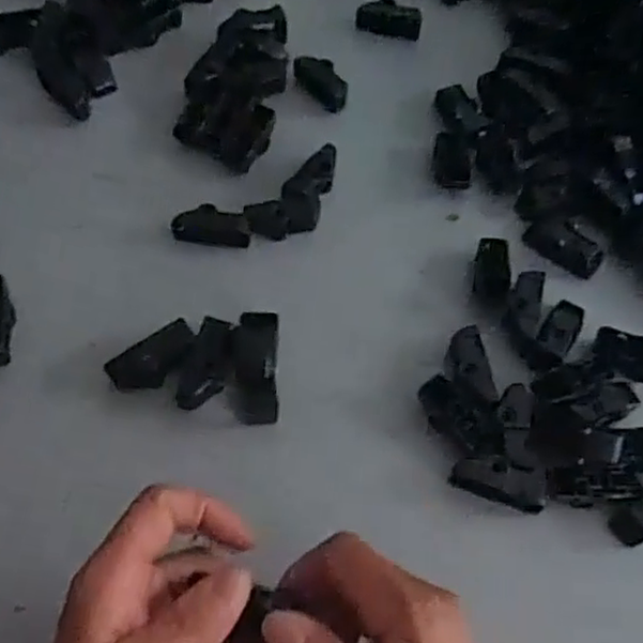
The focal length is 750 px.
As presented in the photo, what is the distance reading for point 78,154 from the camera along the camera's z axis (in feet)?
1.558

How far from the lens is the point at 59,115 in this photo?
19.31 inches

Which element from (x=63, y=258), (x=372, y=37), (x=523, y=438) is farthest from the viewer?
(x=372, y=37)

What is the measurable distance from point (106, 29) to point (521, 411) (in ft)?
1.251

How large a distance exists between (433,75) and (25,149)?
0.277 metres

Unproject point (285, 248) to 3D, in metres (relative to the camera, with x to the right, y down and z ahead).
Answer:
(-0.022, -0.044, 0.451)

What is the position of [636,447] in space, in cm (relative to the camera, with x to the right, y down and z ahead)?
(16.3, 6.5, 39.1)

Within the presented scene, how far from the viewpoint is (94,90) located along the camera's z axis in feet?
1.639

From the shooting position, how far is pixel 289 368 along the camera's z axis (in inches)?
16.24

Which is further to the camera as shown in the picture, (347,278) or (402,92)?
(402,92)

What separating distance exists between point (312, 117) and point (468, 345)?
0.196 m

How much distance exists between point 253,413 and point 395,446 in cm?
7.6

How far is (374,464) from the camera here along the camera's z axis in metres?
0.379

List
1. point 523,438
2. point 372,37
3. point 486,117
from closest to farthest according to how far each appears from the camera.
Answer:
point 523,438 < point 486,117 < point 372,37

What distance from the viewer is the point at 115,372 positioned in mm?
396

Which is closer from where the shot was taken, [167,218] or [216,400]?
[216,400]

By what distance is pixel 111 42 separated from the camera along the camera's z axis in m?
0.518

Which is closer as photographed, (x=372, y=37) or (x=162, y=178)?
(x=162, y=178)

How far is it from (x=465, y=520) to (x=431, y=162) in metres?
0.228

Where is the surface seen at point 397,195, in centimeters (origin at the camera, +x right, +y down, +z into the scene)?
(4.8, -7.9, 47.1)

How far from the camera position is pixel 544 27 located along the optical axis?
522mm

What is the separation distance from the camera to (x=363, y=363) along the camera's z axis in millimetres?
413

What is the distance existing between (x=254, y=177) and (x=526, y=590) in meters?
0.280
